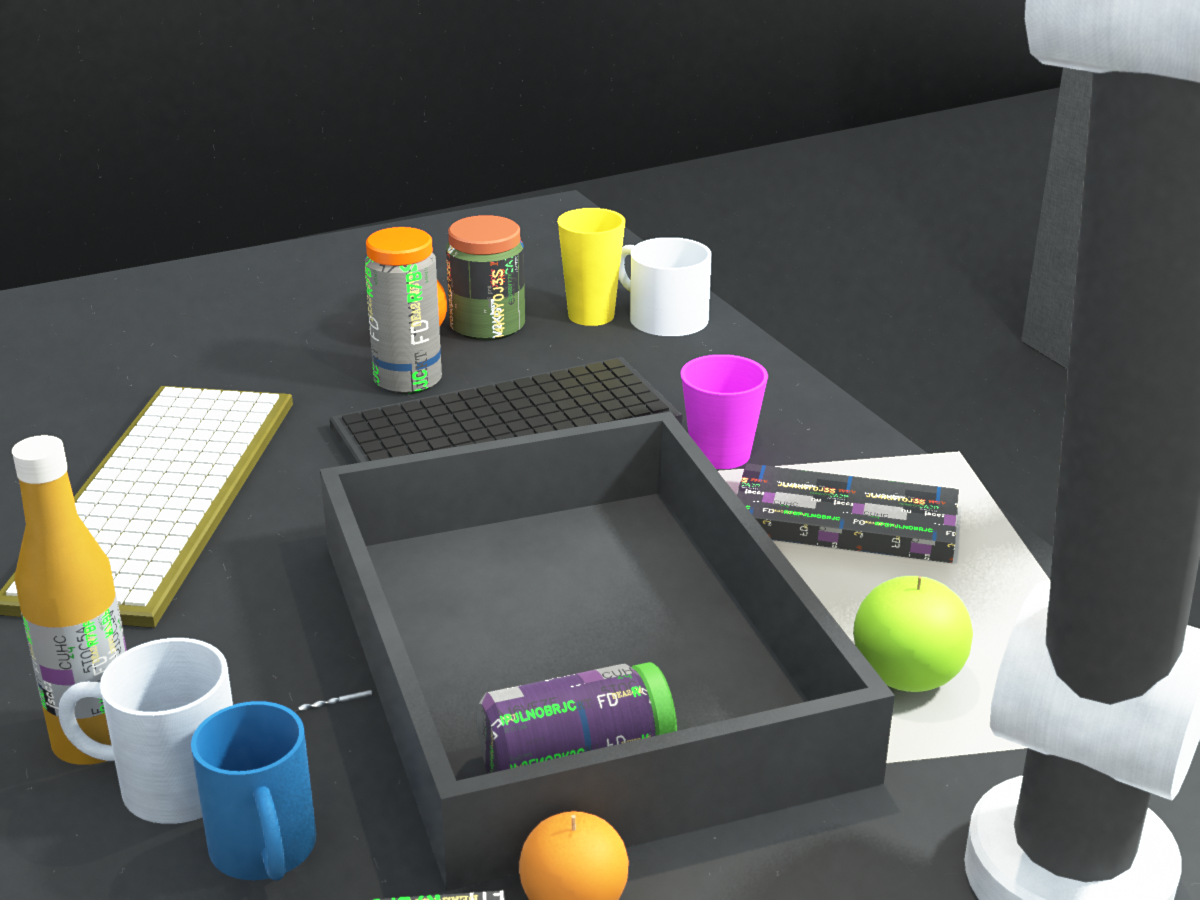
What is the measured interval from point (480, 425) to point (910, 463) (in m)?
0.390

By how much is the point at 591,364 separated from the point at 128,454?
44.5 centimetres

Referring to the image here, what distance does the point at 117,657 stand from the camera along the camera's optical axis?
102.4 cm

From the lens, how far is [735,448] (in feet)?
4.578

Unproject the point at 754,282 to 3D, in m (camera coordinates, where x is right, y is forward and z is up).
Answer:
(0.325, 3.314, 0.352)

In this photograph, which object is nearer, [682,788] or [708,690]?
[682,788]

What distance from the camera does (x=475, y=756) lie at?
107.1cm

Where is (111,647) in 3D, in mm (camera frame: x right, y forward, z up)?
(-322, 1039, -130)

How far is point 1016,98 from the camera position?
439.9 centimetres

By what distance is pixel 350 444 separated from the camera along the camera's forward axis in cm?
141.5

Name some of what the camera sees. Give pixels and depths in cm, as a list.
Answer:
- cup (723, 413): 136.9 cm

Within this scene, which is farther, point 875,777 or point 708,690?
point 708,690

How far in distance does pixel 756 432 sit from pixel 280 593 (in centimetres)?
47.4

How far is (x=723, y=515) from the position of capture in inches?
48.26

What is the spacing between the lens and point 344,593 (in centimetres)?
123.4

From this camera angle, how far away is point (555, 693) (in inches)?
40.30

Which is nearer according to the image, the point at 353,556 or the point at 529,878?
the point at 529,878

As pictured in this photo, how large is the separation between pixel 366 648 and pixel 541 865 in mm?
289
